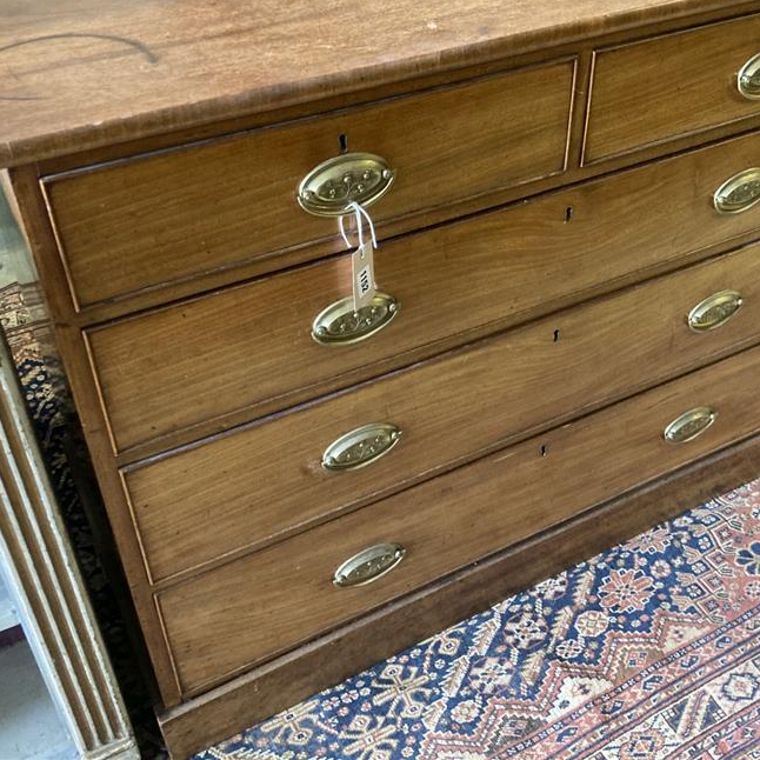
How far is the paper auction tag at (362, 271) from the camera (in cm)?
104.2
